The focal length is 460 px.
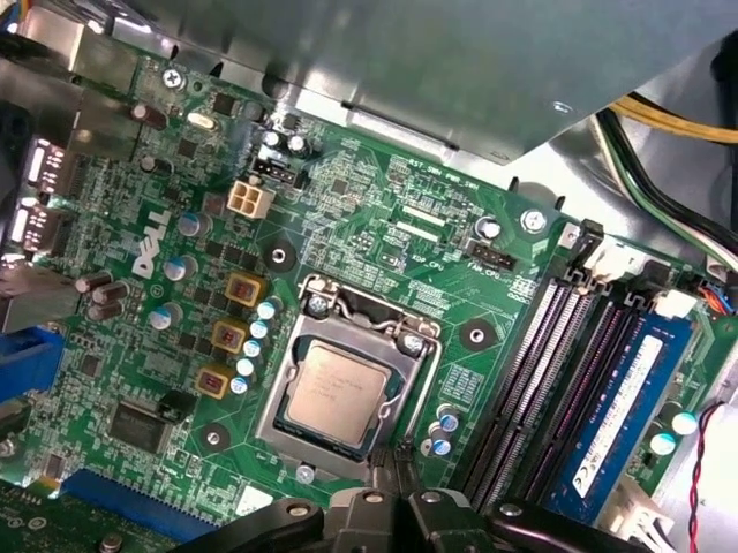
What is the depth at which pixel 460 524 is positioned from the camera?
0.09 meters

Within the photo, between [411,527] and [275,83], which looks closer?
[411,527]

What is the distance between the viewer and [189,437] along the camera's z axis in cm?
17.6

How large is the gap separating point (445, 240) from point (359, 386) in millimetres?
59

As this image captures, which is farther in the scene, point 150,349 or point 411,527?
point 150,349

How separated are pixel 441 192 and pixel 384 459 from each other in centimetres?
8.8

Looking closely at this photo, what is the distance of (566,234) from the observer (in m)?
0.15

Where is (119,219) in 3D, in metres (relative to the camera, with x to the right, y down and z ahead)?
(-0.092, -0.023, 0.167)

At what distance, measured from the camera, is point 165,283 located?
169mm

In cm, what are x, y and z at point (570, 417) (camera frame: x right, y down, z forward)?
(6.9, 4.6, 15.5)

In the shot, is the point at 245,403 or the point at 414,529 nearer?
the point at 414,529

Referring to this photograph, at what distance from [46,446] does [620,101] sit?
238mm

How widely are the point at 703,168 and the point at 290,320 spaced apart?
154 mm

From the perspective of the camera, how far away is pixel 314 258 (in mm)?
163

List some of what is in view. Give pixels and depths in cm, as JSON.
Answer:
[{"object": "blue memory stick", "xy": [617, 403], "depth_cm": 14.1}, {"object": "cpu", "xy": [332, 386], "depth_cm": 16.2}, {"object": "motherboard", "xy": [381, 220], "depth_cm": 15.9}]

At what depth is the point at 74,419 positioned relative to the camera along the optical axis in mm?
179

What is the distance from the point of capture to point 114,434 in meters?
0.17

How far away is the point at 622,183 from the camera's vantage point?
5.67 inches
